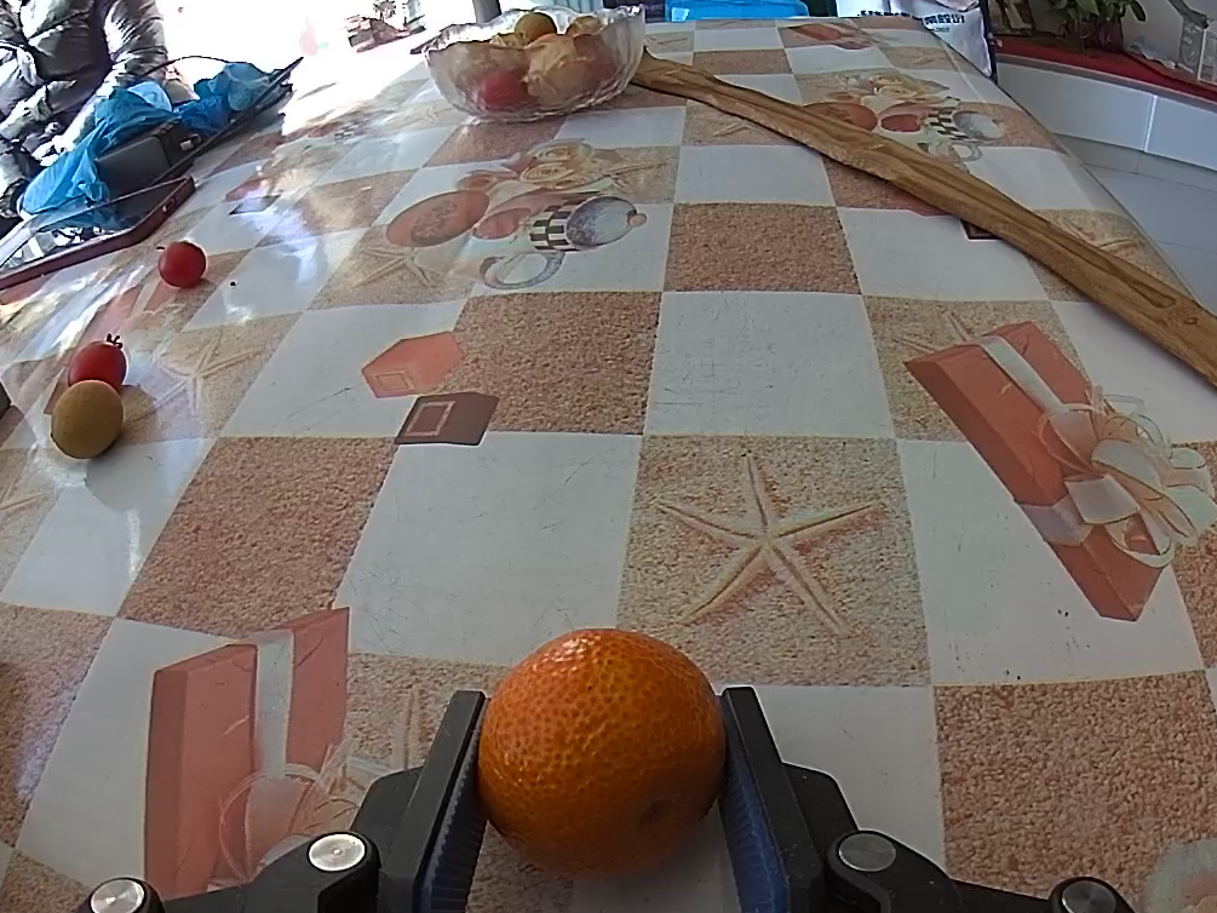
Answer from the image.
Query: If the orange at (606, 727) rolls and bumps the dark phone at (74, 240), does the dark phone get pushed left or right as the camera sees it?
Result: Left.
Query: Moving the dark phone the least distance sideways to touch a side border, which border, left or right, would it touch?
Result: Left.
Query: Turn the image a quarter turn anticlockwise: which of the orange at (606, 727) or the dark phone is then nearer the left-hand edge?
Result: The dark phone.
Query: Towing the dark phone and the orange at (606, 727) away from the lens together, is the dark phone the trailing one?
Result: No.
